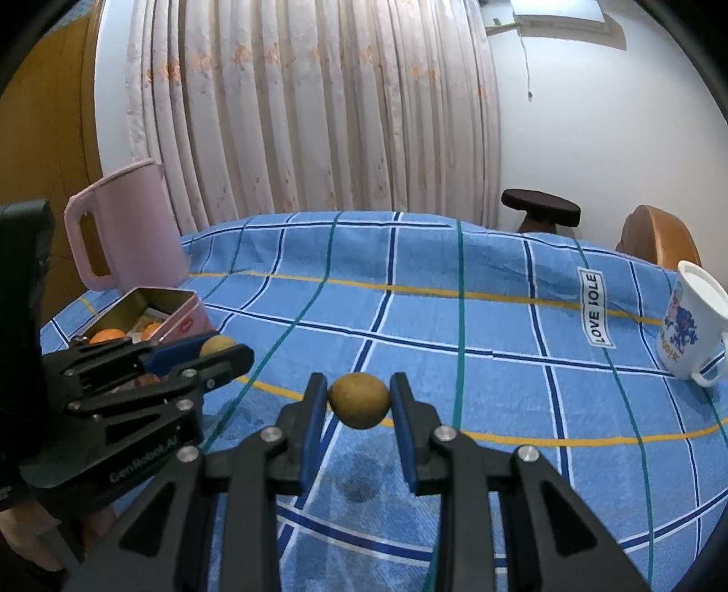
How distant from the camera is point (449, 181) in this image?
1.710 metres

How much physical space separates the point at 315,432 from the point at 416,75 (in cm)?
177.2

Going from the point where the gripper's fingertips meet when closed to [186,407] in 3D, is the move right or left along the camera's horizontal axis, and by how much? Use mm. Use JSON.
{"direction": "left", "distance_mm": 67}

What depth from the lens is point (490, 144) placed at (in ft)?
5.682

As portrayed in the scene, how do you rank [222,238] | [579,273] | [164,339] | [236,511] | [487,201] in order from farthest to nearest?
[487,201]
[222,238]
[579,273]
[164,339]
[236,511]

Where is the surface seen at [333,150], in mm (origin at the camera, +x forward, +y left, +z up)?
(1111, 98, 729)

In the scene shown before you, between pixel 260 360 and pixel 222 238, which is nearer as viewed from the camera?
pixel 260 360

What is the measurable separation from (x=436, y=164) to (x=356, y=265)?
5.173 feet

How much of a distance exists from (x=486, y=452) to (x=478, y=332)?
0.174m

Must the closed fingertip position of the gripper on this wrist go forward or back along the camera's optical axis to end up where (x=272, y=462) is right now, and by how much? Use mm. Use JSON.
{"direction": "back", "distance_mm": 61}

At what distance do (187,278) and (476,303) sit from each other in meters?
0.423

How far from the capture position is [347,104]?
103.0 cm

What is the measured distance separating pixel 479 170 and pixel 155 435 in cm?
228.7

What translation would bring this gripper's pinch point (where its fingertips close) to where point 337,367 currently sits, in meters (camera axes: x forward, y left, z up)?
(0.083, 0.015, -0.007)

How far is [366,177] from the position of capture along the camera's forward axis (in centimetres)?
125.6

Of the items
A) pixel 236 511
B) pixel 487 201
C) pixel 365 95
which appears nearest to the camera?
pixel 236 511

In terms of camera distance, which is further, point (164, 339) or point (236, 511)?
point (164, 339)

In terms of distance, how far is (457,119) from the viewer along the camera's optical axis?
58.62 inches

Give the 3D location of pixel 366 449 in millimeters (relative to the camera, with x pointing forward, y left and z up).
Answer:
(153, -6, -83)

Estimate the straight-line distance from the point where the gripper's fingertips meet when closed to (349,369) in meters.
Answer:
0.081

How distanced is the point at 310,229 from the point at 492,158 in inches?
86.32

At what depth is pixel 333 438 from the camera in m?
0.161

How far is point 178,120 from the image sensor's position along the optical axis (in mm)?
642

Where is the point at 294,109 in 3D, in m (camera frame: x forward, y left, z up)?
(0.940, 0.259, 0.860)

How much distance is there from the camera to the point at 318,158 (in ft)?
3.557

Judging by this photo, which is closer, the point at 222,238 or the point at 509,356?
the point at 509,356

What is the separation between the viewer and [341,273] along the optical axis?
1.067 ft
